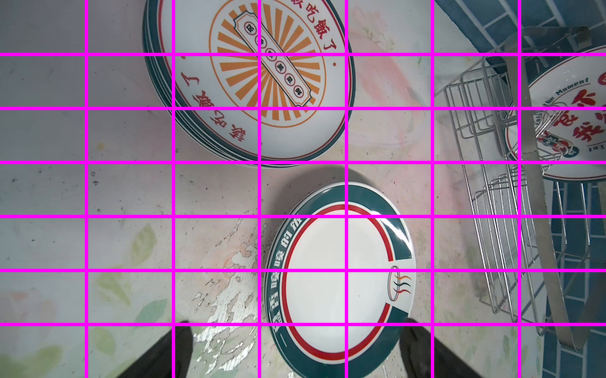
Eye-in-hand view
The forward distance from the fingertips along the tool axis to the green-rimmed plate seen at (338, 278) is 13.2 centimetres.
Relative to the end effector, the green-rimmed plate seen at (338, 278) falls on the right.
